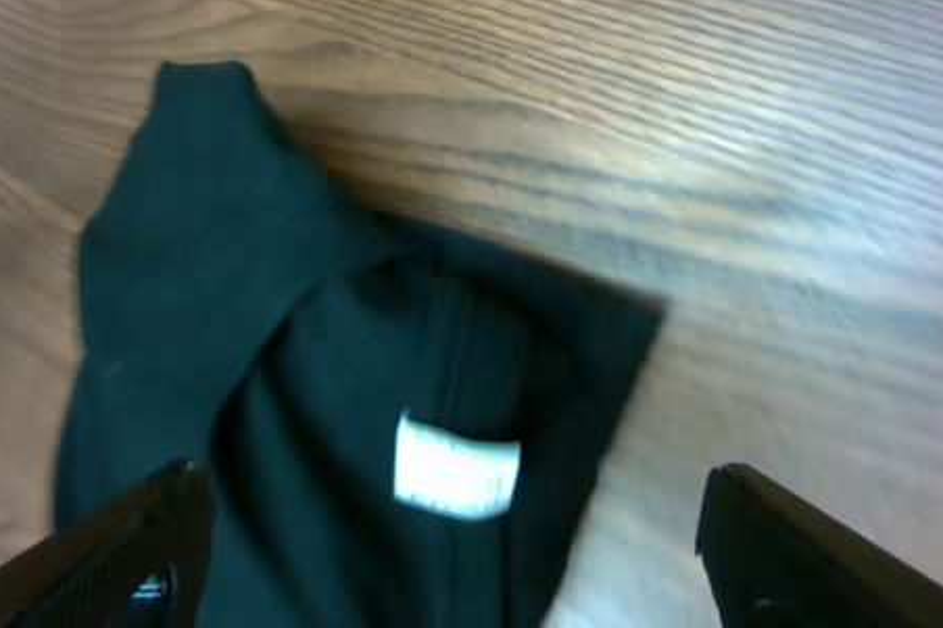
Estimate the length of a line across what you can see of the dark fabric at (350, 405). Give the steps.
Real span ≈ 18.7 cm
Edge pixels: (81, 278), (578, 514)
Span in the image = √((578 - 81)² + (514 - 278)²) = 550 px
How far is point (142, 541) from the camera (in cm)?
7.5
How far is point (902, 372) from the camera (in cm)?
20.9
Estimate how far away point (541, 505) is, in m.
0.222
